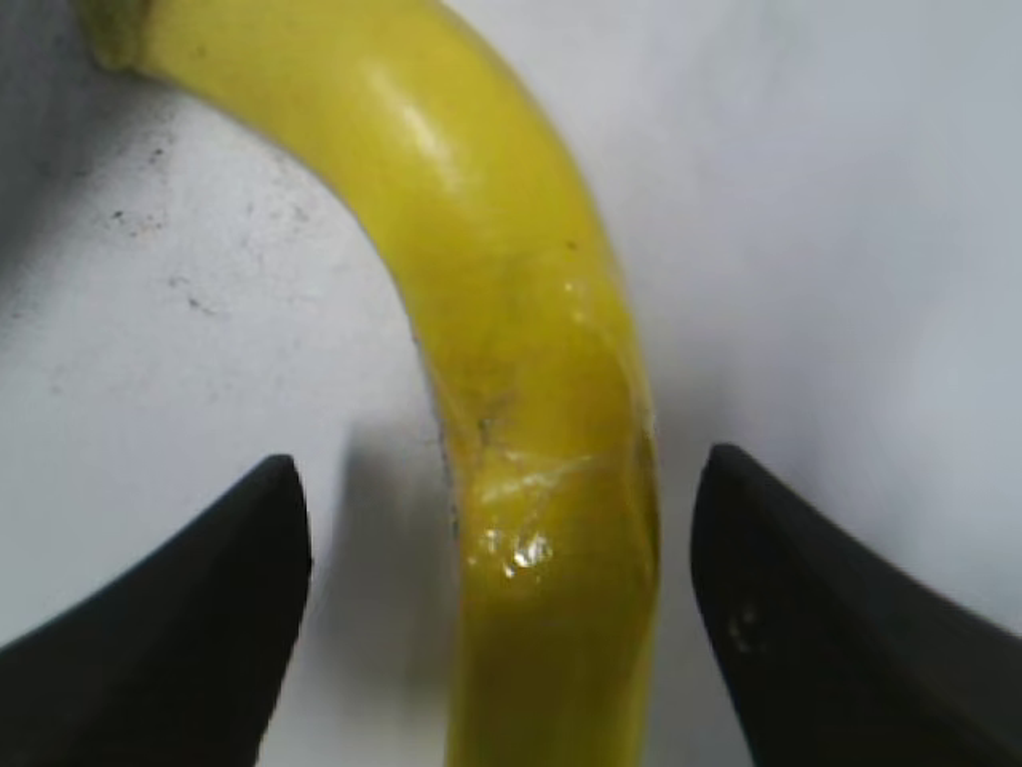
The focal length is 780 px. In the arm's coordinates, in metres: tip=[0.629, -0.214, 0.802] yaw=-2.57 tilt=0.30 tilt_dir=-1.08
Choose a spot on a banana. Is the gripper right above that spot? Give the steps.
Banana: pixel (511, 321)
Going straight down, the gripper lands at: (507, 518)
Offset right in the picture ≈ -0.001 m
Offset up in the picture ≈ 0.032 m
Picture right, in the arm's axes = (cos(yaw), sin(yaw)) = (cos(-2.57), sin(-2.57)) = (-0.841, -0.541)
Picture up, in the arm's axes = (-sin(yaw), cos(yaw)) = (0.541, -0.841)
Move = offset right × picture right + offset up × picture up = -0.001 × (-0.841, -0.541) + 0.032 × (0.541, -0.841) = (0.018, -0.026) m
New position = tip + move = (0.629, -0.214) + (0.018, -0.026) = (0.647, -0.240) m
Distance to move = √(0.018² + (-0.026)²) = 0.032 m
Lined up (within 0.02 m)? 0.032 ≥ 0.02, so no
